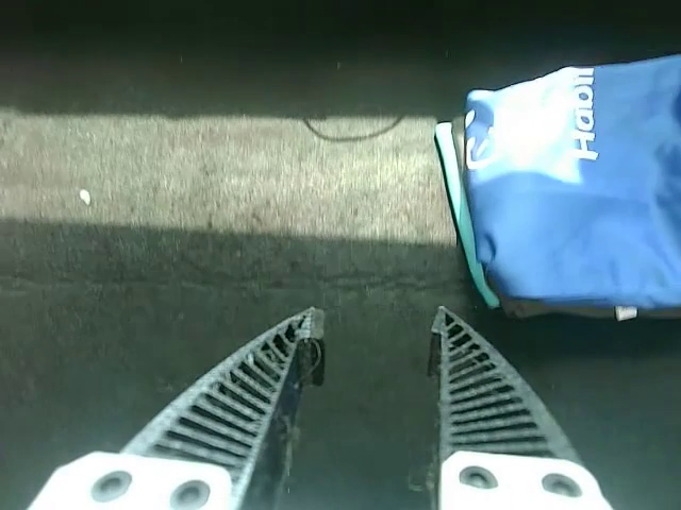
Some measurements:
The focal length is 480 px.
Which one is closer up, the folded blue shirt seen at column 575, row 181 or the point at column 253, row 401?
point at column 253, row 401

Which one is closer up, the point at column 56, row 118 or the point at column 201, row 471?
point at column 201, row 471

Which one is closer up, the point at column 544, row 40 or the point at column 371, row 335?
point at column 371, row 335

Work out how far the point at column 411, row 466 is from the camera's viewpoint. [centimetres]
31.4

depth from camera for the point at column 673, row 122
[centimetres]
30.3

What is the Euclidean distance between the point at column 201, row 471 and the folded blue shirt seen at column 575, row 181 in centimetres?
28.5

